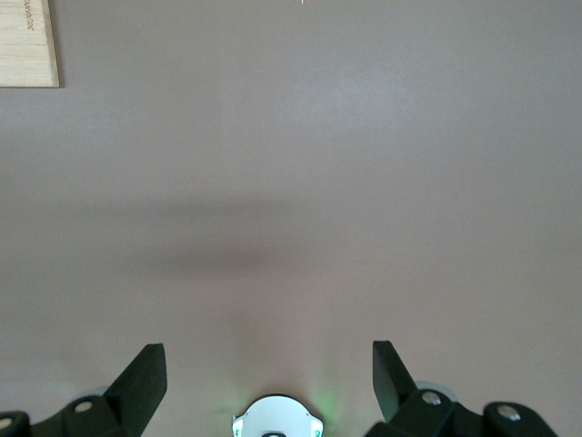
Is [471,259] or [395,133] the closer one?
[395,133]

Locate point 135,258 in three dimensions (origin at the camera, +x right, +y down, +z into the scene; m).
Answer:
(-0.301, 0.073, 0.672)

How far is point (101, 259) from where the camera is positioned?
674 millimetres

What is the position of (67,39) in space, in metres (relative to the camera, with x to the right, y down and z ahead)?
(-0.380, -0.304, 0.587)

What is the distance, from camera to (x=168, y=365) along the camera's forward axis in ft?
2.37

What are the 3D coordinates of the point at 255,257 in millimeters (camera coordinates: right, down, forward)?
(-72, 70, 665)

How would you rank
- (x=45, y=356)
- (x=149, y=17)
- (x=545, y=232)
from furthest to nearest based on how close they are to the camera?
1. (x=45, y=356)
2. (x=545, y=232)
3. (x=149, y=17)

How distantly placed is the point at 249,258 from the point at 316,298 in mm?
149

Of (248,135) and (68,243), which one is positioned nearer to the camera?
(248,135)

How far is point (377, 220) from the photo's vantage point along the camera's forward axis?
2.110 feet

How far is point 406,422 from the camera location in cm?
9.4

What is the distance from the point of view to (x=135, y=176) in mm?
636

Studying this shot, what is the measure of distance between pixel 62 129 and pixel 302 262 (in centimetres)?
49.3

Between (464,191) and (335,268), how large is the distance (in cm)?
27.0

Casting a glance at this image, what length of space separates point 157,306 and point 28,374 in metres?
0.33

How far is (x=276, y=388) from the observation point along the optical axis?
72.7 cm

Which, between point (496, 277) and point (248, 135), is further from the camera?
point (496, 277)

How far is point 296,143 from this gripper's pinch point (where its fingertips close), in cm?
49.3

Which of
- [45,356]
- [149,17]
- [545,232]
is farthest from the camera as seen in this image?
[45,356]

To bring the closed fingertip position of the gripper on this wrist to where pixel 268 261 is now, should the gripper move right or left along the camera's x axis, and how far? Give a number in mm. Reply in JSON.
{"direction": "left", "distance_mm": 36}

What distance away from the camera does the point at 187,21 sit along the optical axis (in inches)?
22.72

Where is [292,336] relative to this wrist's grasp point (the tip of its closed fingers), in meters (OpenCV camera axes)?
(0.009, 0.172, 0.536)

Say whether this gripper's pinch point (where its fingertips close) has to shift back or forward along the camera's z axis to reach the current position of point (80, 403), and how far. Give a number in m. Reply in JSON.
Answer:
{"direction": "back", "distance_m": 0.060}

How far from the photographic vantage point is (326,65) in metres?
0.59

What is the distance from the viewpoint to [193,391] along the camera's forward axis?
73.4cm

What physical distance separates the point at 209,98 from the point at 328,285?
0.40 metres

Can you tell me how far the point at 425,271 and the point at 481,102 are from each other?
1.028 ft
